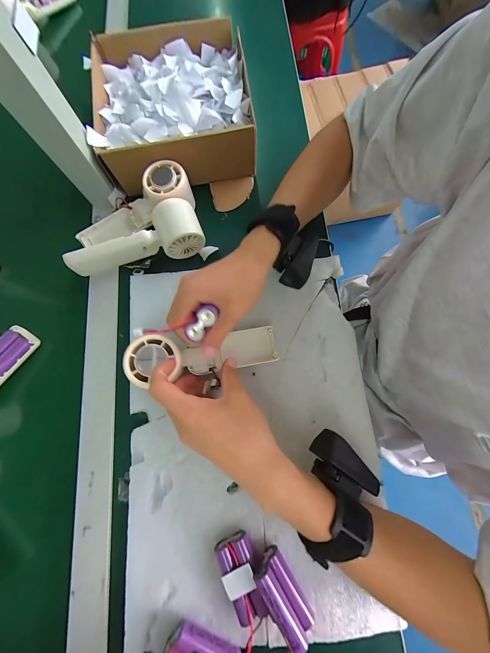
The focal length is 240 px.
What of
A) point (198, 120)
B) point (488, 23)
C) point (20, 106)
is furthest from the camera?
point (198, 120)

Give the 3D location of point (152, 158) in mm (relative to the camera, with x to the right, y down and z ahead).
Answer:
(-118, -214, 304)

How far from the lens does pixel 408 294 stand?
0.260m

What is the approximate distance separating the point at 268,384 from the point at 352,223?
44.14 inches

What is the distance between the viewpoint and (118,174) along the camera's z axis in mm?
321

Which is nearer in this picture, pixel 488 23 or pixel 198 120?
pixel 488 23

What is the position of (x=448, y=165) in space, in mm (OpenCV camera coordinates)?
(180, -142, 211)

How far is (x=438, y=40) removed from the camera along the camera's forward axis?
0.660 ft

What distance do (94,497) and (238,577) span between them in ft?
0.586

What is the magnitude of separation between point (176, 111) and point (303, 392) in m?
0.388

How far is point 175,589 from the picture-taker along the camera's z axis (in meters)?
0.243

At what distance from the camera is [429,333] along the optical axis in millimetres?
236

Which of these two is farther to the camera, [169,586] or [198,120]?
[198,120]

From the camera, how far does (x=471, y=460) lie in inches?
8.79

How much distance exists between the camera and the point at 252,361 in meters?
0.287

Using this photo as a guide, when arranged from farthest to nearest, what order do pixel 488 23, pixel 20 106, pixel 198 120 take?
pixel 198 120 → pixel 20 106 → pixel 488 23

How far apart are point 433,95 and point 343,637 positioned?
1.649 ft

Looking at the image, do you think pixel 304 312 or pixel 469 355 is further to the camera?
pixel 304 312

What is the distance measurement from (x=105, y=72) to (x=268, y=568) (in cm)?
65.1

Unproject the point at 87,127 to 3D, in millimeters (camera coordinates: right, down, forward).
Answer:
(-189, -239, 286)

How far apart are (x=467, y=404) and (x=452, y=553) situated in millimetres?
135

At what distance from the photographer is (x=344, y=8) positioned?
2.884 feet

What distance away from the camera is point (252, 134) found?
300mm
